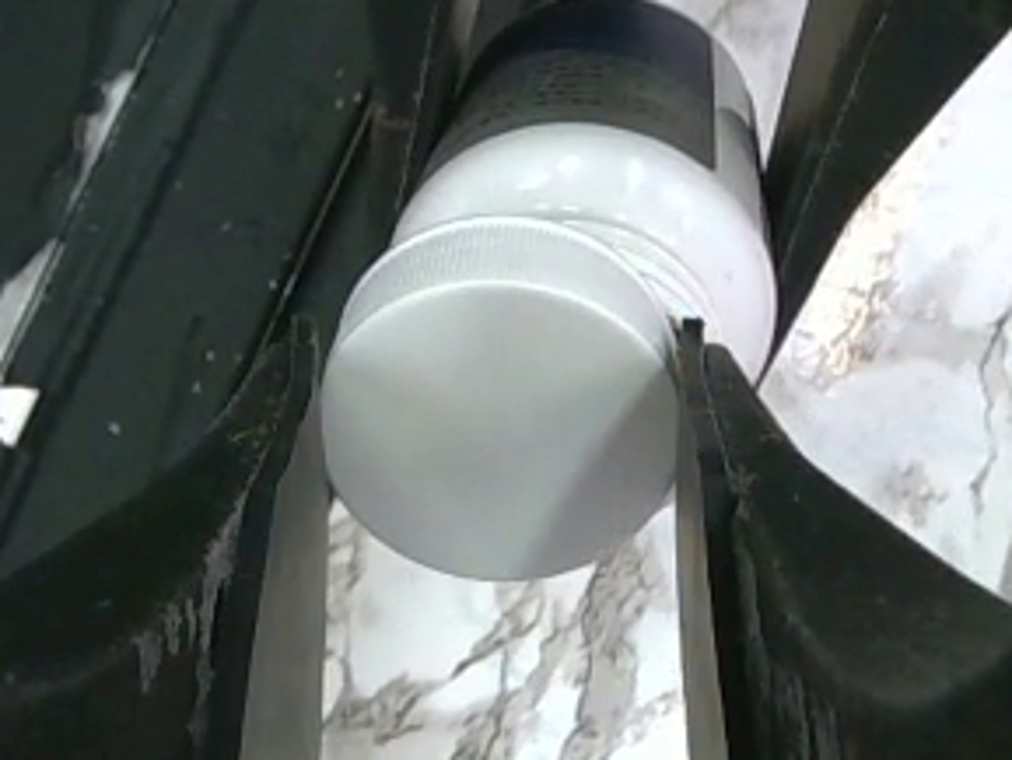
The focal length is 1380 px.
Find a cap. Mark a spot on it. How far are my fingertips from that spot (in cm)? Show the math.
Where the fingertips would meet: at (516, 382), depth ≈ 14.9 cm
Cap: at (498, 383), depth ≈ 14.0 cm
Ahead = object depth - fingertip depth = 14.0 - 14.9 = -0.9 cm
Right of the fingertips ≈ -0.1 cm
Down from the fingertips ≈ -0.1 cm
Total distance = √(ahead² + right² + down²) = √((-0.9)² + (-0.1)² + (-0.1)²) = 0.9 cm
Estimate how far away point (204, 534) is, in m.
0.09
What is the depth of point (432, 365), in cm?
14.0
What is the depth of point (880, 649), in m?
0.07
